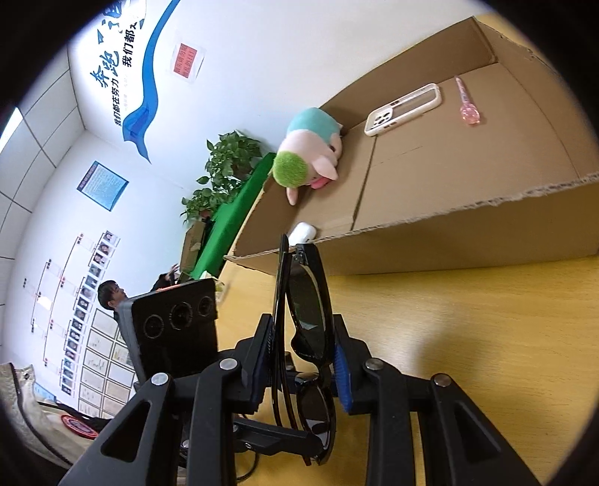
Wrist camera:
Q1. Which is nearer to us in this shot, pixel (173, 175) or pixel (428, 227)?
A1. Of pixel (173, 175) and pixel (428, 227), nearest the camera position is pixel (428, 227).

Q2. Now find how far pixel (428, 227) is from pixel (173, 175). (in meters)
A2. Straight-line distance, pixel (173, 175) to pixel (428, 227): 2.480 metres.

Q3. Kindly provide the distance between pixel (279, 126) and pixel (267, 323). (in meters)
A3. A string stretched from pixel (279, 126) to pixel (267, 323) would measure 1.231 metres.

Q4. For this image, determine the depth of pixel (286, 159). (in meters)
A4. Pixel (286, 159) sits 0.318 metres from the camera.

Q5. which is deeper pixel (329, 120) or pixel (267, 323)
A5. As for pixel (329, 120) and pixel (267, 323), the farther away is pixel (329, 120).

